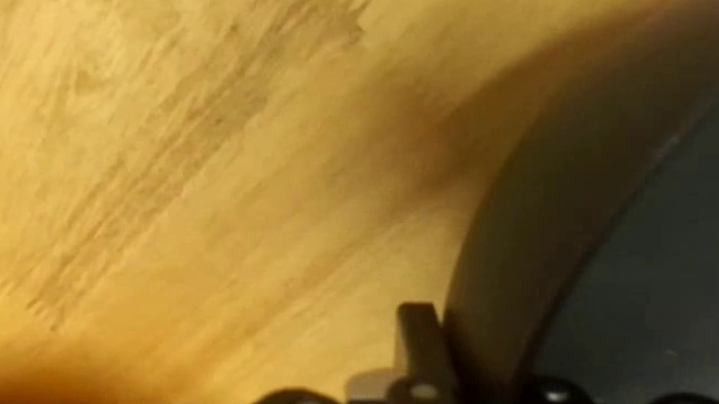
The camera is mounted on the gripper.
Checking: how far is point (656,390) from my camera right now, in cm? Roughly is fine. 20 cm
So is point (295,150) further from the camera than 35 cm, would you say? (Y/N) N
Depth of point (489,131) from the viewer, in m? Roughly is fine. 0.22 m
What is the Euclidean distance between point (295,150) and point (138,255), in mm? 58 mm
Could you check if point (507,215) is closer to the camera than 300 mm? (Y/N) Y
